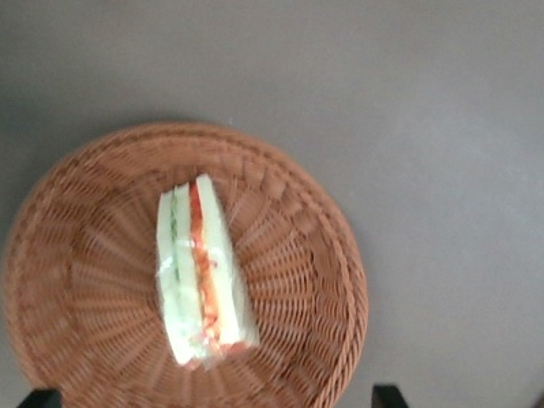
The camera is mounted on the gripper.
Looking at this frame, should the TCP go left to align with the basket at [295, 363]? Answer in JSON.
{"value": false}

How much space is there between your fingertips and the sandwich? Report lengths in mm. Answer in JSON.
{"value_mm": 219}

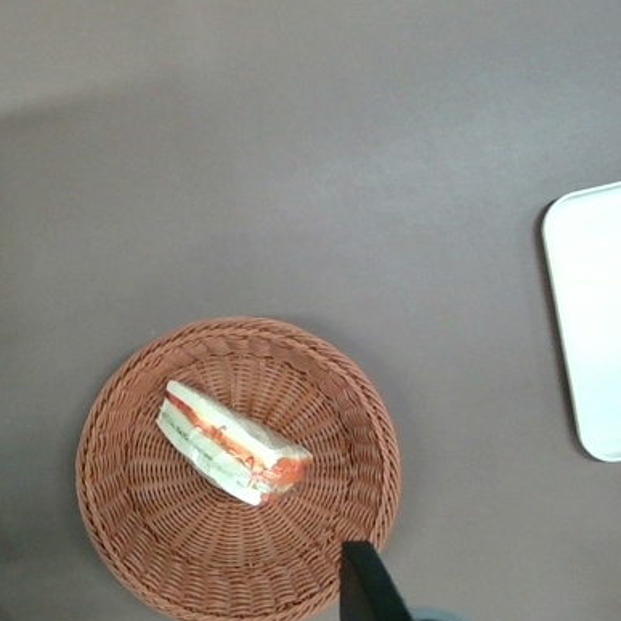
How much space is there between your fingertips and the sandwich? Report lengths in mm. Answer in JSON.
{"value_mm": 349}

